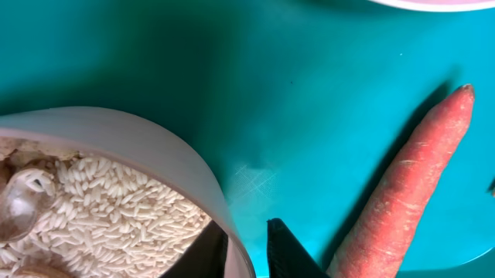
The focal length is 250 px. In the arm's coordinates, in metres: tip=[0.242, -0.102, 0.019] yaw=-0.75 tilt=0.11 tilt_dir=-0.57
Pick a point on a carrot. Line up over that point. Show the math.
Carrot: pixel (368, 257)
Spot straight below the gripper: (240, 188)
Error right in the picture ≈ 0.058 m
Error up in the picture ≈ -0.028 m
Picture right, in the arm's axes = (cos(yaw), sin(yaw)) = (cos(-0.75), sin(-0.75)) = (0.732, -0.682)
Picture up, in the arm's axes = (-sin(yaw), cos(yaw)) = (0.682, 0.732)
Move = error right * picture right + error up * picture up = 0.058 * (0.732, -0.682) + (-0.028) * (0.682, 0.732) = (0.023, -0.060) m
Goal = tip + move = (0.242, -0.102) + (0.023, -0.060) = (0.265, -0.162) m
Length of the move = sqrt(0.023^2 + (-0.060)^2) = 0.064 m
Lined up to begin with (within 0.02 m)? 0.064 >= 0.02, so no
